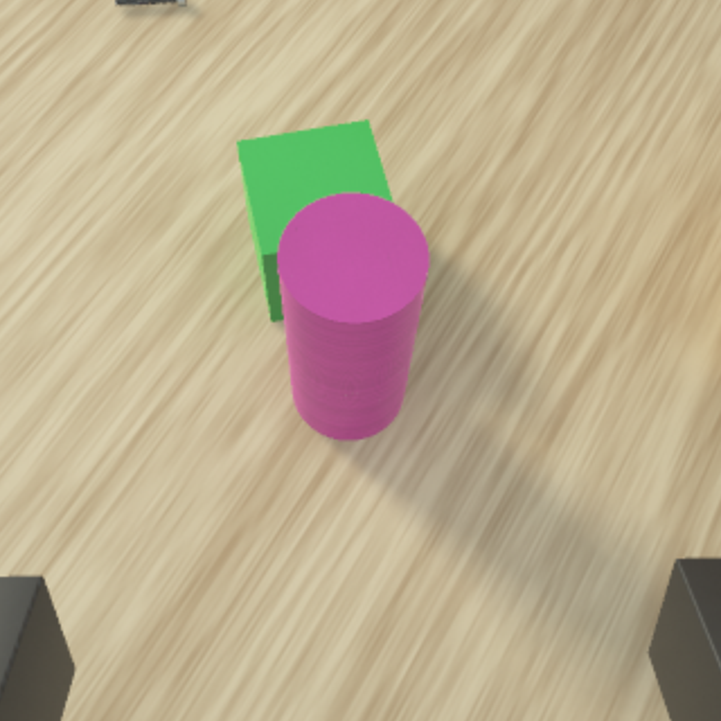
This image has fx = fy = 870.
Relative to the camera, the spot at pixel 251,339 sits at a depth of 0.288 metres.
The photo places the cylinder at 350,309 at a depth of 0.202 metres.
The spot at pixel 226,57 appears at a camera distance of 0.338 metres.
Between the block at 298,181 and the spot at pixel 183,57, the lens is nearest to the block at 298,181.
The segment joining the spot at pixel 203,48 and the cylinder at 350,309 has a length of 0.184 metres.
The front-to-back separation from the spot at pixel 318,695 back to the spot at pixel 203,48 is 0.098 metres.
The distance from the camera to the spot at pixel 559,719 is 0.240 metres.
The segment joining the spot at pixel 226,57 and the spot at pixel 183,57 has a length of 0.016 metres.
